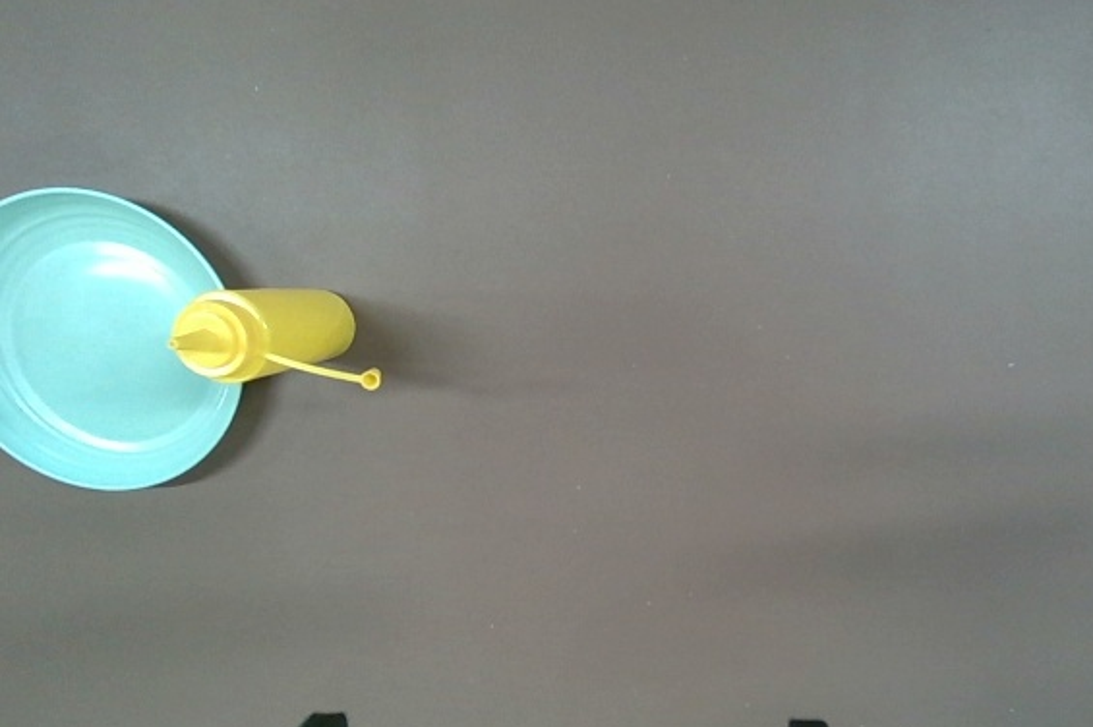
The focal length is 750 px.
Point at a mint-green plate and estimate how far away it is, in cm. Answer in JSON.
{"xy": [101, 407], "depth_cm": 52.2}
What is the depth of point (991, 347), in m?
0.531
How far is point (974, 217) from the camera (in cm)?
50.9
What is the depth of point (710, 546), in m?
0.562
